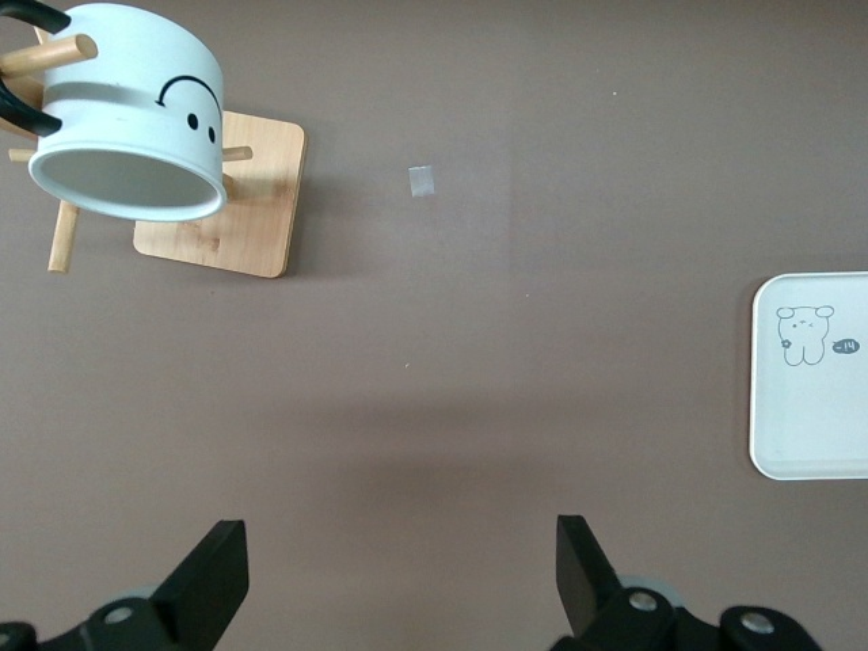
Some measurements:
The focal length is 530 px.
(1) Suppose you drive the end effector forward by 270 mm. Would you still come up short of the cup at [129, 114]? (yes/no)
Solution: no
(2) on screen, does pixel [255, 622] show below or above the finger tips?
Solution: below
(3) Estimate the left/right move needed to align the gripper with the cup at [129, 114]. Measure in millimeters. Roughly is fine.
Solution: left by 143 mm
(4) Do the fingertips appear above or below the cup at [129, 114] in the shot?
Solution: below
